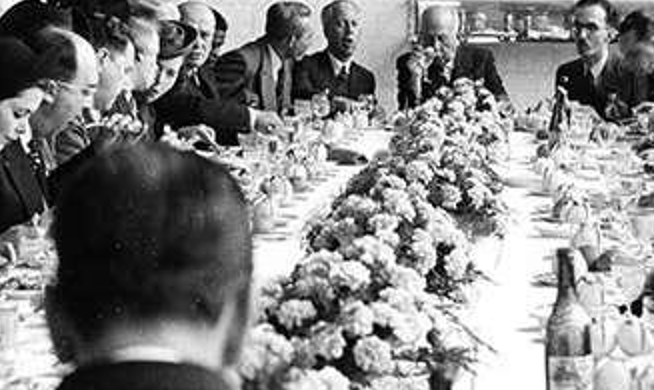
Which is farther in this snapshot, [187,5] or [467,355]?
[187,5]

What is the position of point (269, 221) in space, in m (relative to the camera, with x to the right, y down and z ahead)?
(-0.16, 0.07, 5.18)

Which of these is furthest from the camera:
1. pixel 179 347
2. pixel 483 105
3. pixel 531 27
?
pixel 531 27

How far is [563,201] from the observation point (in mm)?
5390

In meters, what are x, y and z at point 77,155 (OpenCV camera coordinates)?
(-0.82, -0.13, 6.31)

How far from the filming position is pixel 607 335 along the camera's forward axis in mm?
3045

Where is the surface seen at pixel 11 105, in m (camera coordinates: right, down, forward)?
(-0.85, -0.24, 5.23)

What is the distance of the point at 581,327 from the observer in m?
2.98

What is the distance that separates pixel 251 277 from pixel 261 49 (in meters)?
8.08

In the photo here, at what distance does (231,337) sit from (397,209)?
72.2 inches

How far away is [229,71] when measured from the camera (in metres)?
9.51

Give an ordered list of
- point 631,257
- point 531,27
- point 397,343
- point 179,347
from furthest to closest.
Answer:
point 531,27 > point 631,257 > point 397,343 > point 179,347

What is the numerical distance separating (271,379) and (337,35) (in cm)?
794

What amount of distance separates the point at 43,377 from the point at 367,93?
7623 mm

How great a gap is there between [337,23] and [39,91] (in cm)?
506

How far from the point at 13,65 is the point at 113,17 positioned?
193 cm

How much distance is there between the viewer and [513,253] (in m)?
4.79

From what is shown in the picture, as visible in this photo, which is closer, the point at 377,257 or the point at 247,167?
the point at 377,257

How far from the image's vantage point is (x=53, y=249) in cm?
172

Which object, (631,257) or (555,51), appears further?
(555,51)

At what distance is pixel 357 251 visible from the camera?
288cm

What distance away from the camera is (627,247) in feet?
14.8

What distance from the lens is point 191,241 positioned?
5.46ft
